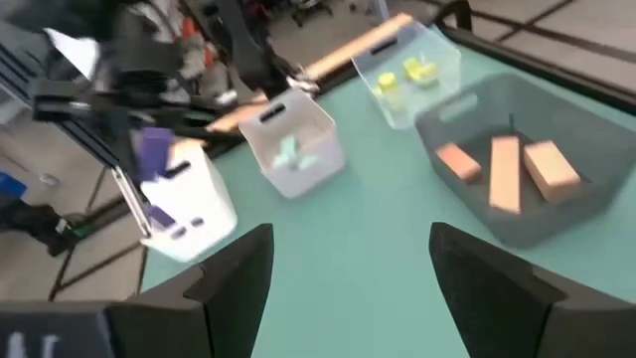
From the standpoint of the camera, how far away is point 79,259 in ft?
6.763

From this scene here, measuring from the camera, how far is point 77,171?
316.3cm

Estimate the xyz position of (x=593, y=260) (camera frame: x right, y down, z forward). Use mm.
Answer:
(257, 74, 298)

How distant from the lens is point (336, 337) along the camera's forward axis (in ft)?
1.140

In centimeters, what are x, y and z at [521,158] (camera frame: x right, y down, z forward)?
(24.9, -2.7, 39.4)

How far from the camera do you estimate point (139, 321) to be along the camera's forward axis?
39mm

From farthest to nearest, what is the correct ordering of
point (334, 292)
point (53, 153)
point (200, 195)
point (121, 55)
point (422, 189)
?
point (53, 153), point (200, 195), point (422, 189), point (334, 292), point (121, 55)

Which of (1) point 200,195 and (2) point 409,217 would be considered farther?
(1) point 200,195

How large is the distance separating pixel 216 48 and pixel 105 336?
379.5 cm

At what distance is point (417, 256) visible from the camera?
37.2 cm

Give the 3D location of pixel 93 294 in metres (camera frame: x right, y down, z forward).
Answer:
(-1.256, 0.635, 1.773)

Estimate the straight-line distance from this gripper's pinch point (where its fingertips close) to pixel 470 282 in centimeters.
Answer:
4.0

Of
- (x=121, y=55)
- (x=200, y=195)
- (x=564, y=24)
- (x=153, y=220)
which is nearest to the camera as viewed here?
(x=121, y=55)

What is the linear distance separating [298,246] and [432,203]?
18.9 centimetres

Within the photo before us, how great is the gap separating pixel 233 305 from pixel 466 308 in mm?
60

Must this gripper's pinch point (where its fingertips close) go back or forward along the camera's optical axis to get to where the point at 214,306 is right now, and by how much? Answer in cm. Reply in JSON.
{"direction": "back", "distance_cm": 5.0}

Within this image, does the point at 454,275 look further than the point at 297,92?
No

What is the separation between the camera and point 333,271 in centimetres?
40.2

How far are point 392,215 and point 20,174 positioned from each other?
14.259ft

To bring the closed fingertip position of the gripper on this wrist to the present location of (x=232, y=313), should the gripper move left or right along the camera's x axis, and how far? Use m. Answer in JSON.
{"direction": "left", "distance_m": 0.029}

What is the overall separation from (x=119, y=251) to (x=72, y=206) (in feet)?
3.808

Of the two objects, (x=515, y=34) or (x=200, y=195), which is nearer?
(x=200, y=195)

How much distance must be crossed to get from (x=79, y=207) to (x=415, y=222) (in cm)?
307.5

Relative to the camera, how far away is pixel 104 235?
2129 mm

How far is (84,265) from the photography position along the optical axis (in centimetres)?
199.1

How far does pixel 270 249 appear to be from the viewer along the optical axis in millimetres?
96

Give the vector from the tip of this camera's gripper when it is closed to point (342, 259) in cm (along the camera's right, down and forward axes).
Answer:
(1.9, 8.1, 30.1)
